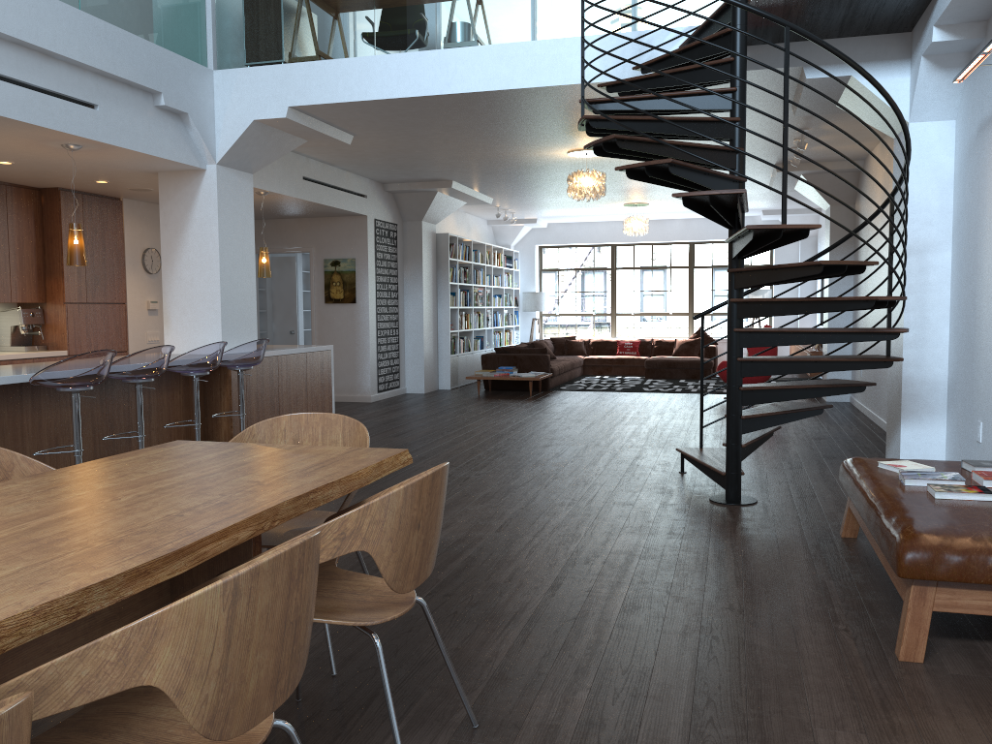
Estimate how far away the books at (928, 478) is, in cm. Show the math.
Edge pixels: (899, 479), (964, 478)
Actual size ≈ 28.9 cm
Size in the image = √((964 - 899)² + (479 - 478)²) = 65 px
Focal length ≈ 860 px
Depth = focal length · actual size / size in the image = 860 · 28.9 / 65 = 382.4 cm
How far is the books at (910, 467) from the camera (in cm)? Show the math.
Edge pixels: (879, 467), (931, 466)
Actual size ≈ 25.8 cm
Size in the image = √((931 - 879)² + (467 - 466)²) = 52 px
Depth = focal length · actual size / size in the image = 860 · 25.8 / 52 = 426.7 cm
